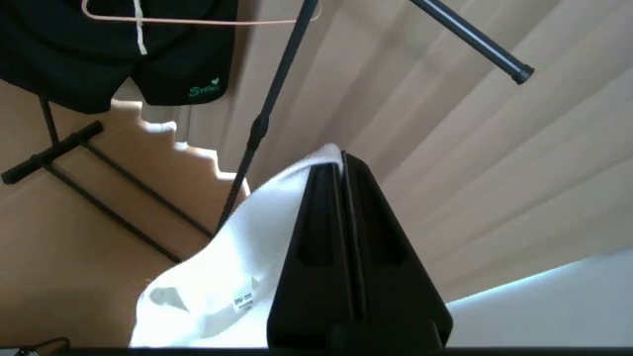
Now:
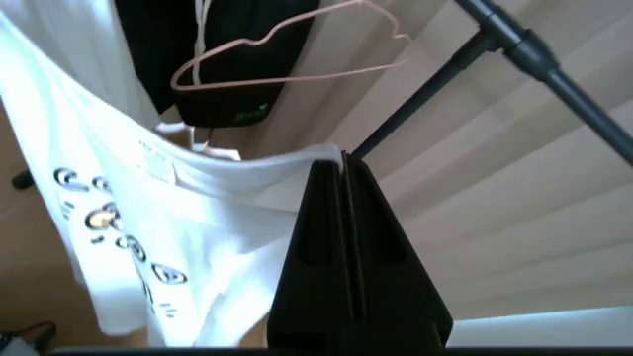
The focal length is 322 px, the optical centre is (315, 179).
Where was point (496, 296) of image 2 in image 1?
[470, 265]
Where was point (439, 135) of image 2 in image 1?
[383, 99]
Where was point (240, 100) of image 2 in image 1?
[190, 72]
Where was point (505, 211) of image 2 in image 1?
[457, 167]
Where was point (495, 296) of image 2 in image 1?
[469, 265]
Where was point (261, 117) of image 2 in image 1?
[218, 93]
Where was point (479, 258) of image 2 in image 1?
[445, 224]
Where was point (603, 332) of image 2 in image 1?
[570, 284]
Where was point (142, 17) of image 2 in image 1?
out of view
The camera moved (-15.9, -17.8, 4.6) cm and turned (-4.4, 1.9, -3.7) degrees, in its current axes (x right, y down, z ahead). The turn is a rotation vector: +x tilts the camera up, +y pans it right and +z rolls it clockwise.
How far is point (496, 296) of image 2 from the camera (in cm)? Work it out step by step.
Match in image 1: (470, 265)
Lens distortion: small
With the camera's turn undone = (470, 265) rotated by (4.4, -1.9, 3.7) degrees = (450, 247)
Disparity in y = 247 - 296 = -49 px
Pixels from centre = 247 - 179 = 68 px
Depth = (focal length * move down - pixels from centre * move ahead) / disparity = (322 * (-17.8) - 68 * 4.6) / (-49) = (-5731.6 - 312.8) / (-49) = -6044.4 / (-49) = 123.4 cm
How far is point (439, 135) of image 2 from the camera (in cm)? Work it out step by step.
Match in image 1: (383, 99)
Lens distortion: small
With the camera's turn undone = (383, 99) rotated by (4.4, -1.9, 3.7) degrees = (379, 77)
Disparity in x = 379 - 439 = -60 px
Pixels from centre = 379 - 315 = 64 px
Depth = (focal length * move right - pixels from centre * move ahead) / disparity = (322 * (-15.9) - 64 * 4.6) / (-60) = (-5119.8 - 294.4) / (-60) = -5414.2 / (-60) = 90.2 cm
